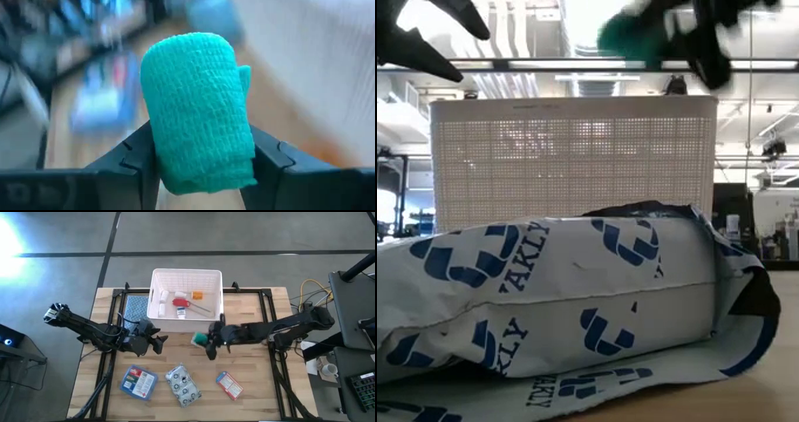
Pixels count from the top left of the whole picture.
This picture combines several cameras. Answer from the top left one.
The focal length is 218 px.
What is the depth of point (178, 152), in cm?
7.1
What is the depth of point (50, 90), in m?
0.584
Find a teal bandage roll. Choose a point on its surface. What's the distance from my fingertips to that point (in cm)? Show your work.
Where the fingertips would meet: at (200, 127), depth ≈ 10.9 cm
Teal bandage roll: at (196, 110), depth ≈ 7.1 cm
Forward = object depth − fingertip depth = 7.1 − 10.9 = -3.8 cm
Right of the fingertips ≈ -0.5 cm
Down from the fingertips ≈ -1.2 cm
Distance = √(forward² + right² + down²) = √((-3.8)² + (-0.5)² + (-1.2)²) = 4.0 cm
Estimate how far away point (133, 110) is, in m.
0.421
